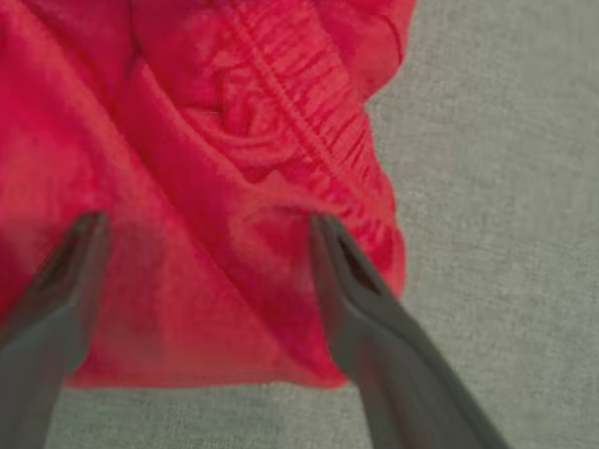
<question>Nearer to camera: the point at <338, 255>, or the point at <196, 390>?</question>
<answer>point at <338, 255></answer>
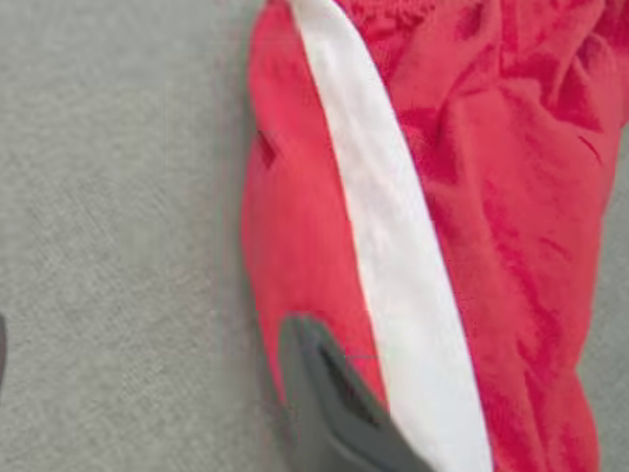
<question>Nearer to camera: the shorts seen at <486, 169>, or the point at <280, 211>?</question>
<answer>point at <280, 211></answer>
